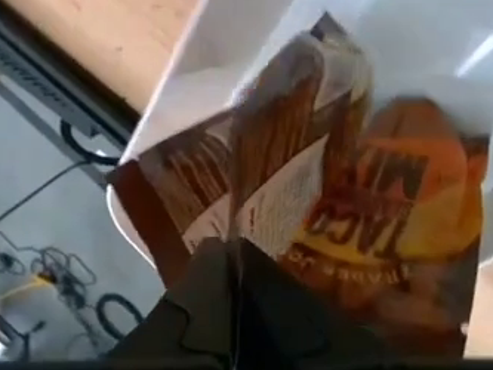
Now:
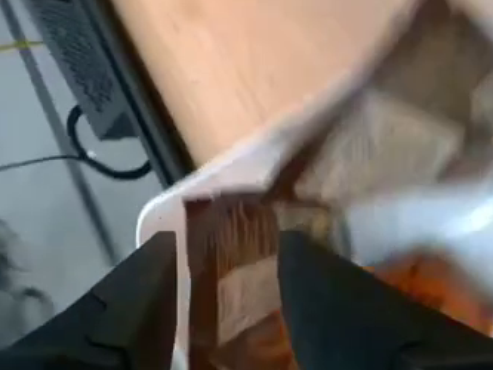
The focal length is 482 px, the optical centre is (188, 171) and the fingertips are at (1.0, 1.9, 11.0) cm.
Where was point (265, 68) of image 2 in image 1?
[169, 2]
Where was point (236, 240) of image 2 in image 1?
[186, 183]
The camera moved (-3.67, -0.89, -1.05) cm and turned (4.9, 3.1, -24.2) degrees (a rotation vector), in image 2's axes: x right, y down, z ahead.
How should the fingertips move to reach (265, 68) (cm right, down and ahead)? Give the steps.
Same point in image 1: (169, 2)
Lens distortion: small
Without the rotation = (169, 2) rotated by (-4.9, -3.1, 24.2) degrees = (205, 47)
Shift in x = 205 - 265 = -60 px
Pixels from centre = 205 - 188 = 17 px
Depth = (focal length * move right - pixels from centre * move ahead) / shift = (482 * (-3.67) - 17 * (-1.05)) / (-60) = (-1768.94 - (-17.85)) / (-60) = -1751.09 / (-60) = 29.2 cm
Right of the camera = (x - centre x) * depth / focal length = (265 - 188) * 29.2 / 482 = 4.7 cm
Down from the camera = (y - centre y) * depth / focal length = (68 - 171) * 29.2 / 482 = -6.2 cm
Offset = (right, down, depth) - fingertips = (4.7, -6.2, 29.2) - (1.0, 1.9, 11.0) = (3.7, -8.1, 18.2) cm
Between the fingers? no
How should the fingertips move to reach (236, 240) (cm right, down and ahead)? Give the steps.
Same point in image 1: (186, 183)
Lens distortion: small
Without the rotation = (186, 183) rotated by (-4.9, -3.1, 24.2) degrees = (147, 216)
Shift in x = 147 - 236 = -89 px
Pixels from centre = 147 - 188 = -41 px
Depth = (focal length * move right - pixels from centre * move ahead) / shift = (482 * (-3.67) - (-41) * (-1.05)) / (-89) = (-1768.94 - 43.05) / (-89) = -1811.99 / (-89) = 20.4 cm
Right of the camera = (x - centre x) * depth / focal length = (236 - 188) * 20.4 / 482 = 2.0 cm
Down from the camera = (y - centre y) * depth / focal length = (240 - 171) * 20.4 / 482 = 2.9 cm
Offset = (right, down, depth) - fingertips = (2.0, 2.9, 20.4) - (1.0, 1.9, 11.0) = (1.0, 1.0, 9.4) cm
Between the fingers? no
